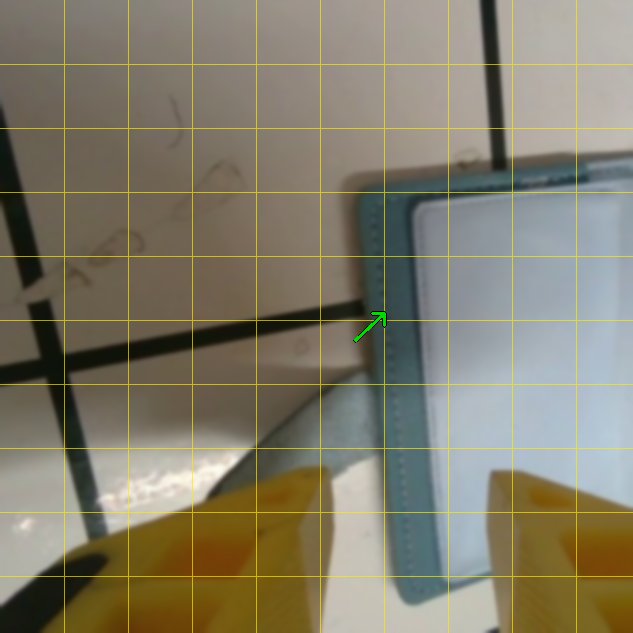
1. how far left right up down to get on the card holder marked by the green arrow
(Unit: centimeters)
0.5 centimeters to the left; 0.9 centimeters up
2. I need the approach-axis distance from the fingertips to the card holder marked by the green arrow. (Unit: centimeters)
4.5 centimeters
